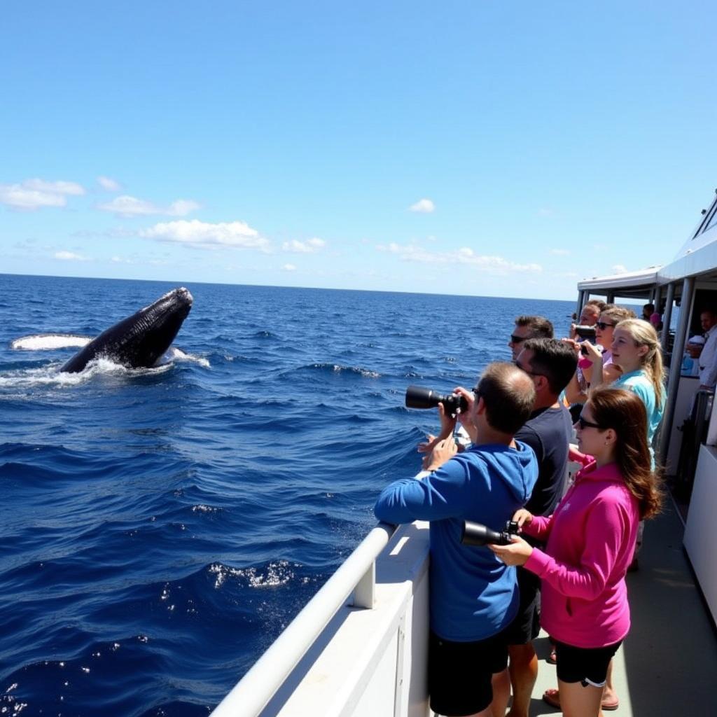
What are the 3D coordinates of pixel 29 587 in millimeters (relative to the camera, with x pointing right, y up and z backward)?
(-2847, -1981, -5863)

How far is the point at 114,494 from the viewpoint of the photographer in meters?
8.47

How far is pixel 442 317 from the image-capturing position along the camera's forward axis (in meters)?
73.4

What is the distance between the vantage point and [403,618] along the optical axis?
7.56 ft

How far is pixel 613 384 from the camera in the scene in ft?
13.0

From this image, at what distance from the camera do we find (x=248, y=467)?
10.0 metres

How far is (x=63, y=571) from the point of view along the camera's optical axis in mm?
6195

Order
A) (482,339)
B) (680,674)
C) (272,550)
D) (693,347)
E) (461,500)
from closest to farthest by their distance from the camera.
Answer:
1. (461,500)
2. (680,674)
3. (272,550)
4. (693,347)
5. (482,339)

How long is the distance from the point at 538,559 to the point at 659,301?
1290 cm

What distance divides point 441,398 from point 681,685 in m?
2.11

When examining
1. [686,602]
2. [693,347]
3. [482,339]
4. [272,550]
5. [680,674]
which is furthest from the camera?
[482,339]

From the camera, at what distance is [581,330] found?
619cm

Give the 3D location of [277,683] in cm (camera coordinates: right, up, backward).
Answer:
(-18, -71, -149)

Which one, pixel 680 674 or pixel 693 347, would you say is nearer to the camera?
pixel 680 674

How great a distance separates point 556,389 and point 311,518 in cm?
523

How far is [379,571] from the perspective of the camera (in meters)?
2.49

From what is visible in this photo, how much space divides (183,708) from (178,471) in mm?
5380

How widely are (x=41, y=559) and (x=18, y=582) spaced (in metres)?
0.44

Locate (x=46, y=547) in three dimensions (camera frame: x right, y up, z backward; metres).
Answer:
(-3.10, -1.87, -6.74)

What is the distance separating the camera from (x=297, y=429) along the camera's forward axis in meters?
13.0

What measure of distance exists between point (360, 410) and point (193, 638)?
10.5 m

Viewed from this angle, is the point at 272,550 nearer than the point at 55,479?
Yes

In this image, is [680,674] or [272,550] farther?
[272,550]
